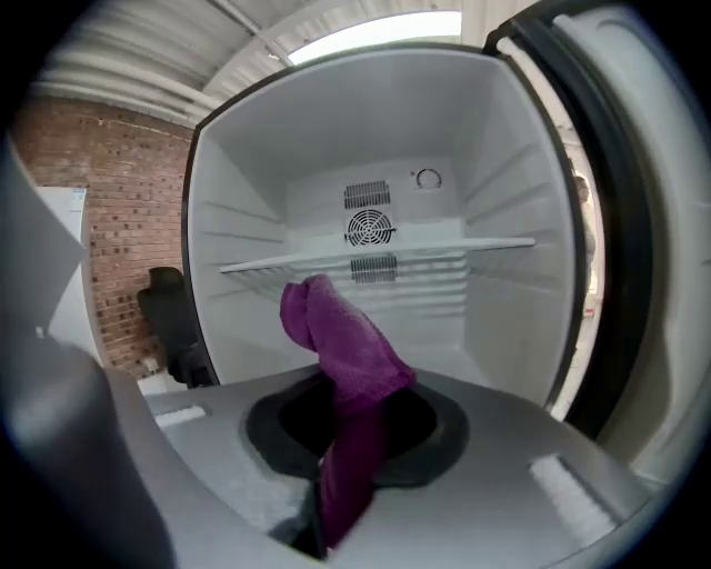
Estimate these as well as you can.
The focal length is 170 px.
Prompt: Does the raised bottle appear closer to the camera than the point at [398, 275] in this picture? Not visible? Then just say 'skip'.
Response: skip

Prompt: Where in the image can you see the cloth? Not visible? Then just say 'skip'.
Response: [336, 339]

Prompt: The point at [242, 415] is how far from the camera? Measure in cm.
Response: 4.4 cm

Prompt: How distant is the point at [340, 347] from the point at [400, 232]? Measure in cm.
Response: 25.1 cm

